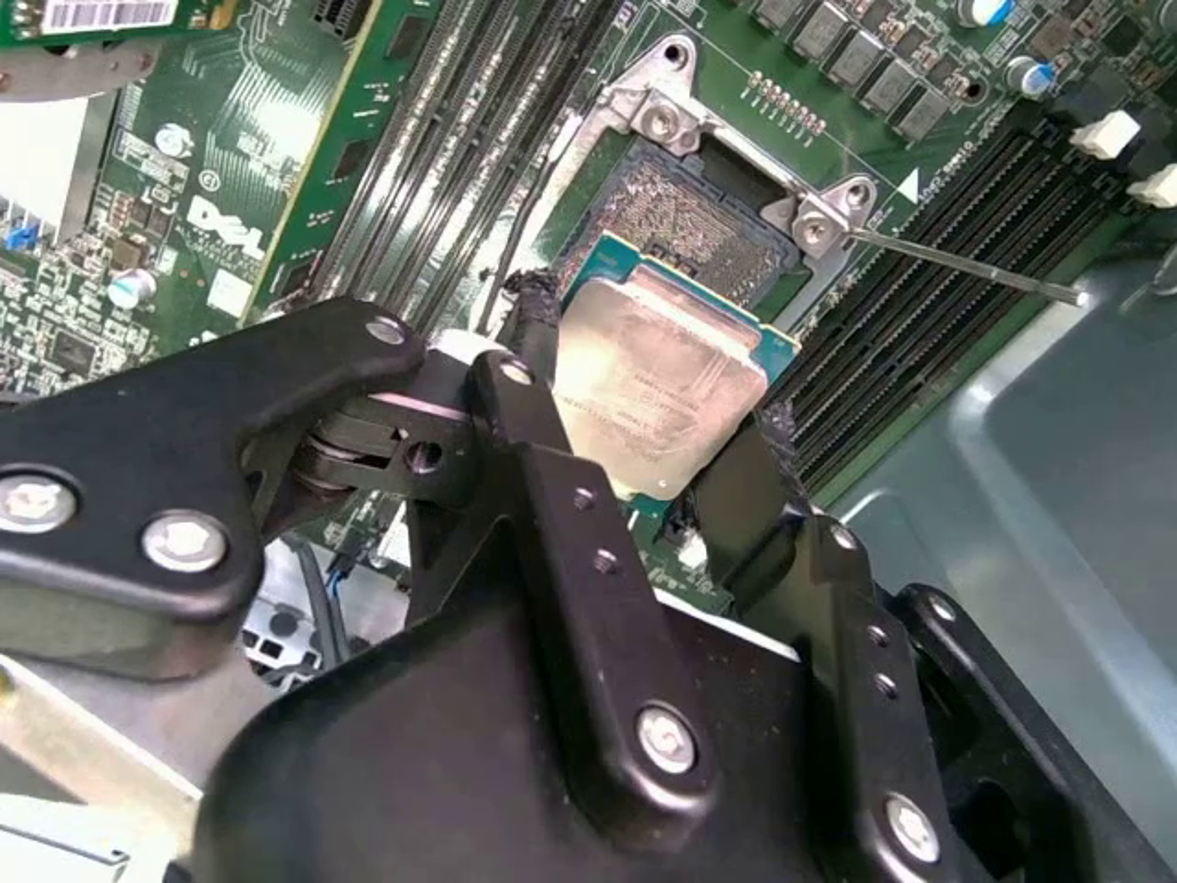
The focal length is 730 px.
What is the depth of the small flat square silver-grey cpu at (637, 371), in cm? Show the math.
Actual size ≈ 4.3 cm
Endpoints: (559, 321), (734, 433)
Size in the image = √((734 - 559)² + (433 - 321)²) = 208 px
Depth = focal length × actual size / size in the image = 730 × 4.3 / 208 = 15.1 cm
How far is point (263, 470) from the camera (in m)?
0.084
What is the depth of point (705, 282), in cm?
19.1
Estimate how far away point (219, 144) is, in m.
0.180
